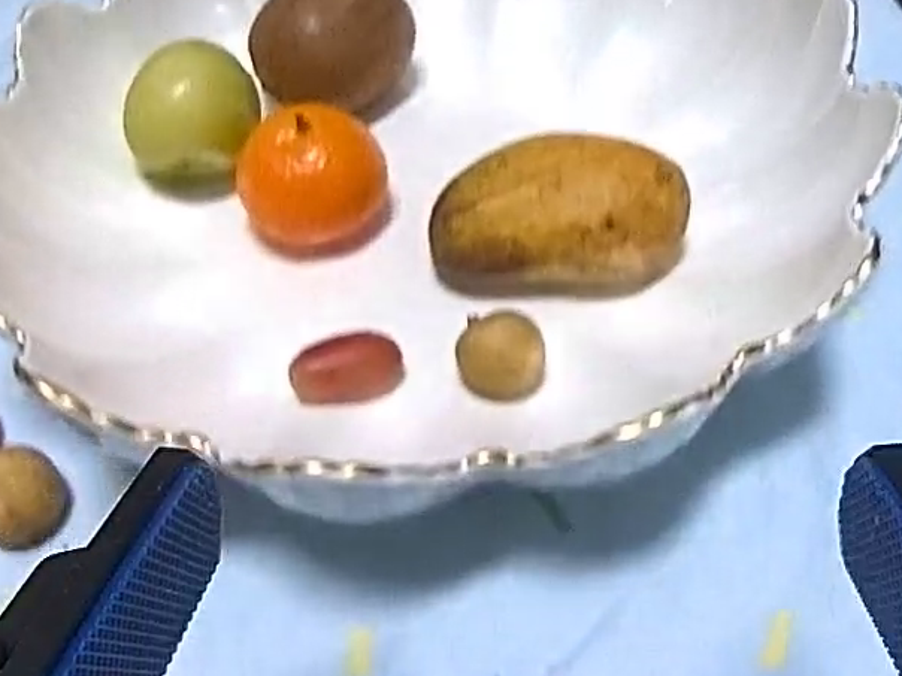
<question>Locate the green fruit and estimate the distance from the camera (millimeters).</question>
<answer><191, 115>, 282 mm</answer>
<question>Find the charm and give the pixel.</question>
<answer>no charm visible</answer>
